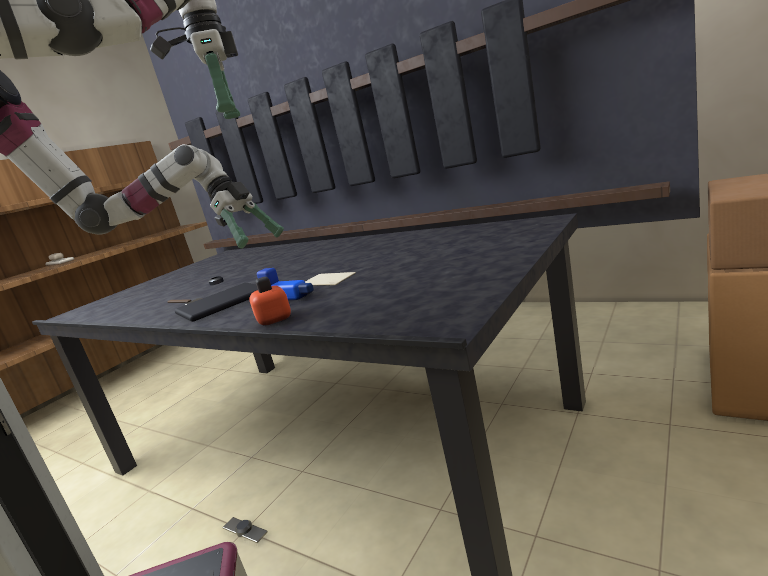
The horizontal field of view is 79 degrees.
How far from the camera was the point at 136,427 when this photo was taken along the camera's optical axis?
2.484 m

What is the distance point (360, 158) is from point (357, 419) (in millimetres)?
1154

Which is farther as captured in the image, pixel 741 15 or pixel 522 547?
pixel 741 15

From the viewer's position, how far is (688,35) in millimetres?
1414

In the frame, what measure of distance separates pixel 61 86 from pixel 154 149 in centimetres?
70.8

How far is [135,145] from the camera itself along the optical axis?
3530 mm

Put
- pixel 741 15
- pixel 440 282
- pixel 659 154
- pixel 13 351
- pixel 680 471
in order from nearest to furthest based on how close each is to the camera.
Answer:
1. pixel 440 282
2. pixel 680 471
3. pixel 659 154
4. pixel 741 15
5. pixel 13 351

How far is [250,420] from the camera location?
2.279m

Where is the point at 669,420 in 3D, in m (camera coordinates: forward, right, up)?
(1.619, 0.996, -0.462)

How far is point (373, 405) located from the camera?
2.154 metres

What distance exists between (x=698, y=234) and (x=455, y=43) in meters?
1.570

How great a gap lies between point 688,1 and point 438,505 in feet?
5.649

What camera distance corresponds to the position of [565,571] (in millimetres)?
1184

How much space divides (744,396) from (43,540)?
6.397ft

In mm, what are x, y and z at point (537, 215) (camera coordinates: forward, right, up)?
(1852, 613, 289)

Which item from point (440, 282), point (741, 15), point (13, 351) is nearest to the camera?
point (440, 282)

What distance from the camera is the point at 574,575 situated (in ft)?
3.836

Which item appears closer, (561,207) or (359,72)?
(561,207)

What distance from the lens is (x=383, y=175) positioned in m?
2.155

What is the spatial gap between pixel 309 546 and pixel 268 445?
2.157ft

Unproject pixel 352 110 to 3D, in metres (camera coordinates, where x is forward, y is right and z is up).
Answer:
(1.962, -0.133, 0.751)

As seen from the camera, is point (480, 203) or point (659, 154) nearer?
point (659, 154)

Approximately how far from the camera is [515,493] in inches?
57.65
